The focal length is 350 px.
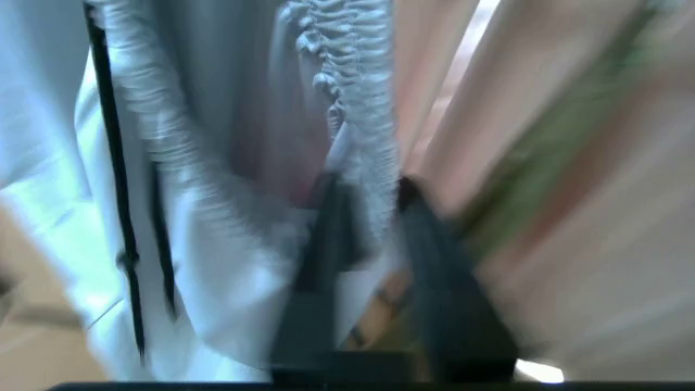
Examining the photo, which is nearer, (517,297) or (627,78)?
(627,78)

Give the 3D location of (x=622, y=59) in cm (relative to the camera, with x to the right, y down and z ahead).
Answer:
(40.8, -19.7, 51.4)

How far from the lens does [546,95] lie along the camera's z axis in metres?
0.607

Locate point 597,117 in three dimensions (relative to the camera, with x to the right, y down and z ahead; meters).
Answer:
(0.417, -0.125, 0.577)

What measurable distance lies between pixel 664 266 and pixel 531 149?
1.054 ft

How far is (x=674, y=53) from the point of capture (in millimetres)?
475

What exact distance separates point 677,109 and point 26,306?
1402 millimetres

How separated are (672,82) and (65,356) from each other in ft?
4.257

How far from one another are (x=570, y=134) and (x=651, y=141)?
111mm

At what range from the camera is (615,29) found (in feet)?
1.640

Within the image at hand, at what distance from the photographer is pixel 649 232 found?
632 mm

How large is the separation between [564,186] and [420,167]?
0.327m

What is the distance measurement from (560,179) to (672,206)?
0.168 metres

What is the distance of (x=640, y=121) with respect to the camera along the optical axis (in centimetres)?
54.3

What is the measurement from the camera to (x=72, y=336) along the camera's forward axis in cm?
86.4

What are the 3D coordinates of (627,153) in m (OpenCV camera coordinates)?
(0.468, -0.067, 0.580)

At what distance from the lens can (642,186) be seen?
1.947 feet

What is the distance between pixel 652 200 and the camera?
1.960 ft

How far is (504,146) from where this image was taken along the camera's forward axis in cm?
71.7

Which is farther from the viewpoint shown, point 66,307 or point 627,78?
point 66,307
